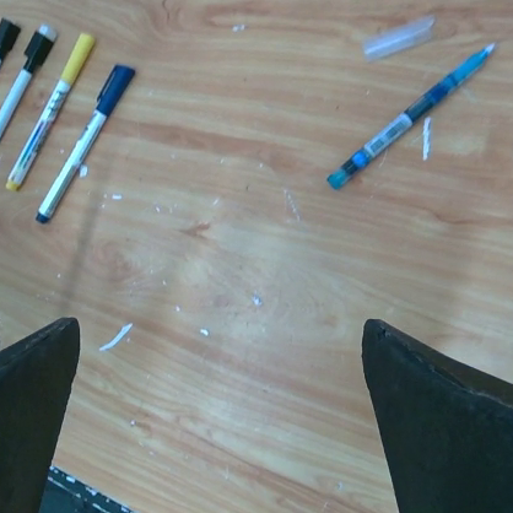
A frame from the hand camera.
Query: Check whether the blue pen at pixel (411, 117) sits less than 4 inches away from the jaw tips. Reply YES or NO.
Result: NO.
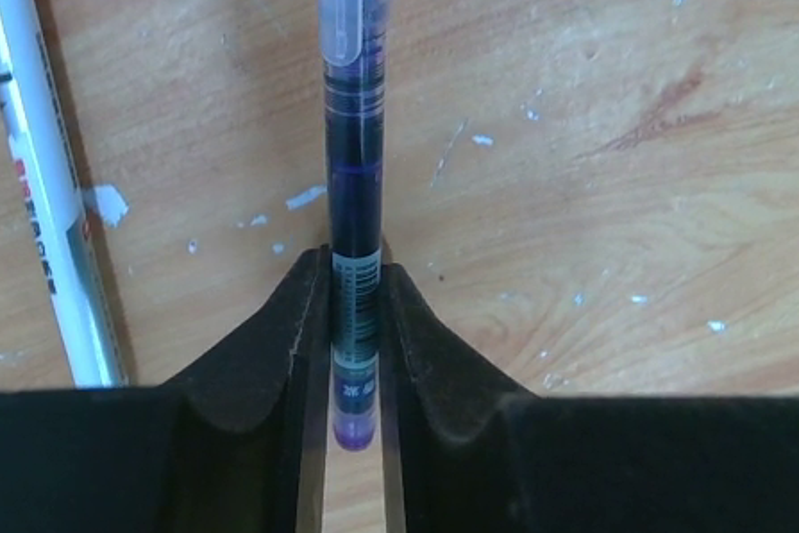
Query: Check whether the blue-capped pen at pixel (16, 90) sits less than 2.1 inches away from the jaw tips. Reply YES or NO.
Result: NO.
